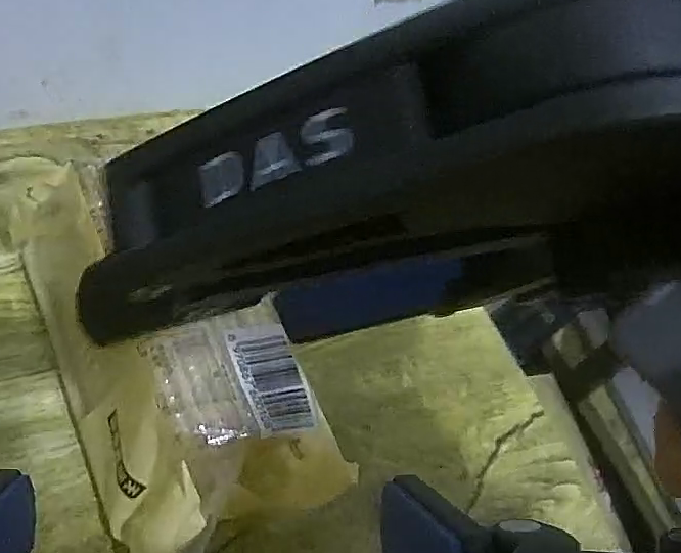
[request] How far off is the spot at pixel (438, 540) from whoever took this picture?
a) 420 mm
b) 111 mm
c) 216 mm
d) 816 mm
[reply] b
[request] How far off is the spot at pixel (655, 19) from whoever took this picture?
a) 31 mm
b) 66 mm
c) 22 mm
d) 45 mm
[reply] b
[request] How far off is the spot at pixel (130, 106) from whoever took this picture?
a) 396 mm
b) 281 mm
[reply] b
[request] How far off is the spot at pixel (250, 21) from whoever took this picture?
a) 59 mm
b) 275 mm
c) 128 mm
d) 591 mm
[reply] b
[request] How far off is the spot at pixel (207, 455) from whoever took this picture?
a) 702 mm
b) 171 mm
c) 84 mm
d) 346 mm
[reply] b
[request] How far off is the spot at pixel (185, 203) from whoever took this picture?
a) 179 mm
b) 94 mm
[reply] b
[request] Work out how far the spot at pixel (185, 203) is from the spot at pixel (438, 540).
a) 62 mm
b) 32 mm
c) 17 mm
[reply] a
